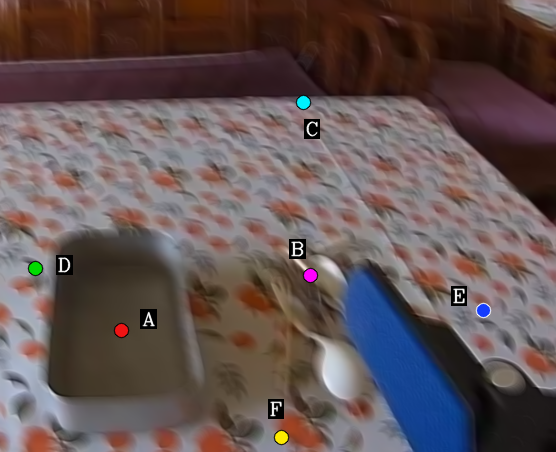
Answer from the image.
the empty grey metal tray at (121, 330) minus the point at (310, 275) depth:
-95 millimeters.
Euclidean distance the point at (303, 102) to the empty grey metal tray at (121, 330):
650 millimeters.
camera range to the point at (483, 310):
563 millimeters.
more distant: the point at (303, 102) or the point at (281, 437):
The point at (303, 102).
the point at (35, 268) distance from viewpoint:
520 millimeters.
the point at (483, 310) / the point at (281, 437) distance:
288 millimeters.
